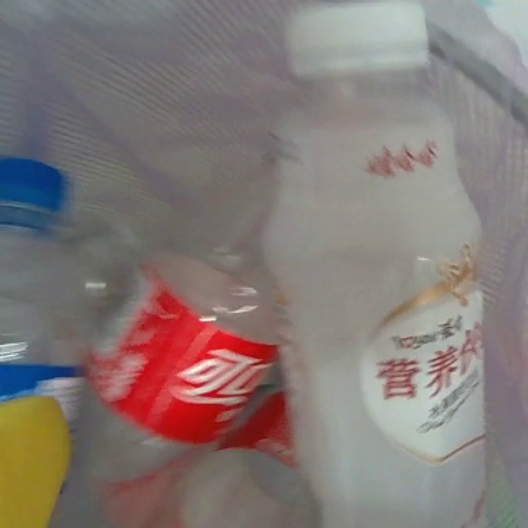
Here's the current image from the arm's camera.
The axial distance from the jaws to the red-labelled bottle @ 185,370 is 8.1 centimetres.
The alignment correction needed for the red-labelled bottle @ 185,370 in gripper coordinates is 5.4 centimetres left and 6.1 centimetres down.
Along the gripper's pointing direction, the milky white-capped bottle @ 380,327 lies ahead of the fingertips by 5.5 centimetres.
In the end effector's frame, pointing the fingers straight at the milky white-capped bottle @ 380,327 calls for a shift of 1.1 centimetres right and 2.1 centimetres down.
